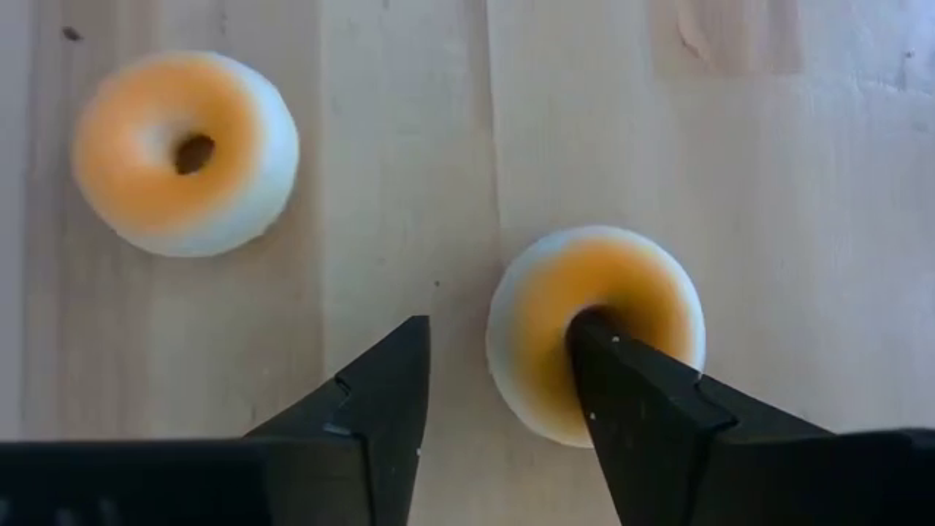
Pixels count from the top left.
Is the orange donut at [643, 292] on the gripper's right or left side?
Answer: Right.
